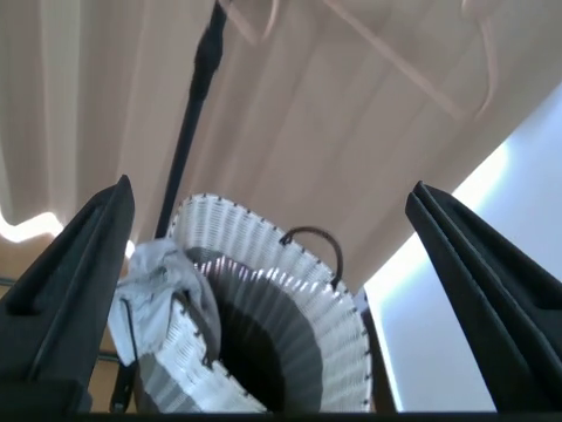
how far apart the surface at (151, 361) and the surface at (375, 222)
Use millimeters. Around 817 mm, point to point.
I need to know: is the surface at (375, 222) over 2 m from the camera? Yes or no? No
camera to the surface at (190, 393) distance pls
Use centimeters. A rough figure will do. Roughly 57 cm from the viewpoint.
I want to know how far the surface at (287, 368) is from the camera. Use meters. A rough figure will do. I'd say 0.82 m.
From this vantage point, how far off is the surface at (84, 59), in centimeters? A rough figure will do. Around 75 cm.
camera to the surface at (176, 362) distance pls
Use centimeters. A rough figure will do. 57 cm or so.
